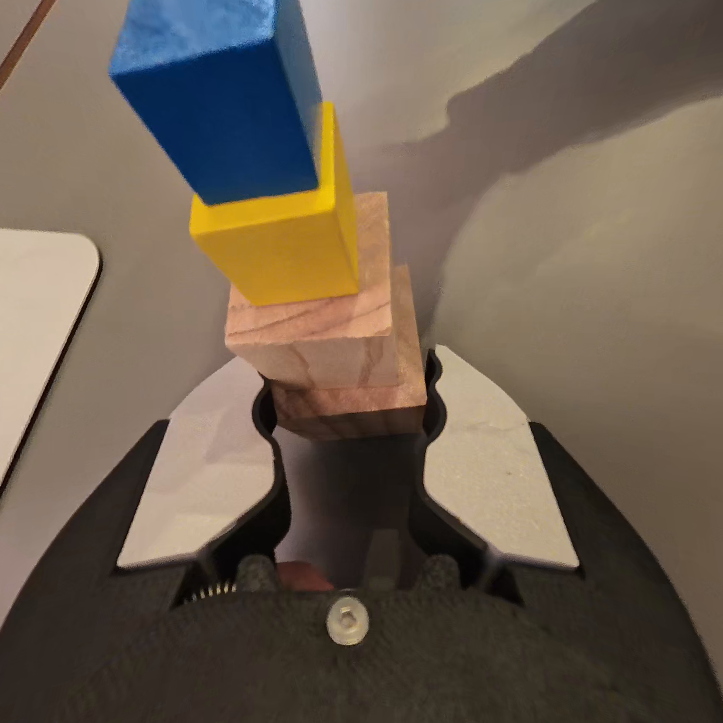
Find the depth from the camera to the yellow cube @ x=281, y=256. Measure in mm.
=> 65mm.
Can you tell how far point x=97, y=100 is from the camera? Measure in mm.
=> 276mm.
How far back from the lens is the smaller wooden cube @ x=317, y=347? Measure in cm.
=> 8.0cm.
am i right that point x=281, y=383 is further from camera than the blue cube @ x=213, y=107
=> Yes.
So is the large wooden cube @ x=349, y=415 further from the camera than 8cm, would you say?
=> Yes.
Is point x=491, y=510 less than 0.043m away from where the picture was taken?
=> No.
